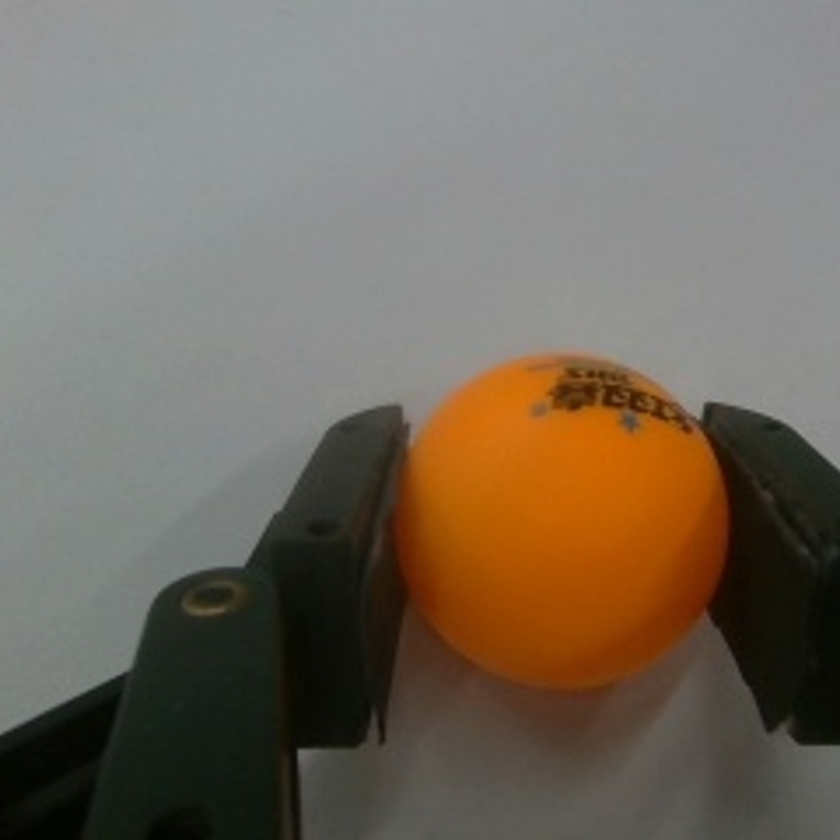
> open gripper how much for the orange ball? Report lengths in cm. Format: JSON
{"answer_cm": 3.3}
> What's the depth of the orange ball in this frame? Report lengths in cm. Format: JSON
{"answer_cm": 6.6}
